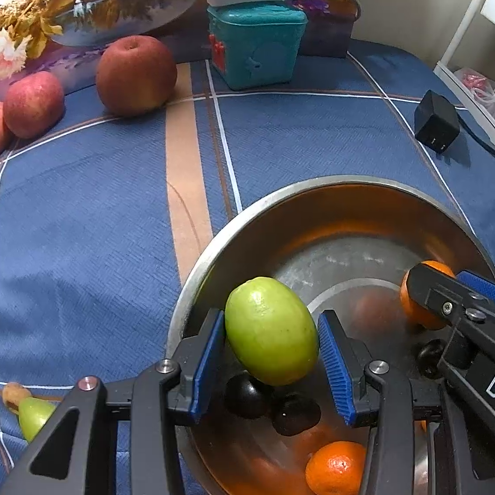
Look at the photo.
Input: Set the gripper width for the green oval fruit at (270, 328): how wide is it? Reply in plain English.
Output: To fit around the green oval fruit at (270, 328), the fingers should spread 1.4 in.
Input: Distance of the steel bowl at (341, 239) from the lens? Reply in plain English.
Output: The steel bowl at (341, 239) lies at roughly 6.8 in from the camera.
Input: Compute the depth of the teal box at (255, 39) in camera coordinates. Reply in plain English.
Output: From where the picture was taken, the teal box at (255, 39) is about 7.1 in away.
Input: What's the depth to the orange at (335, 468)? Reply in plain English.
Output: The depth of the orange at (335, 468) is 3.7 in.
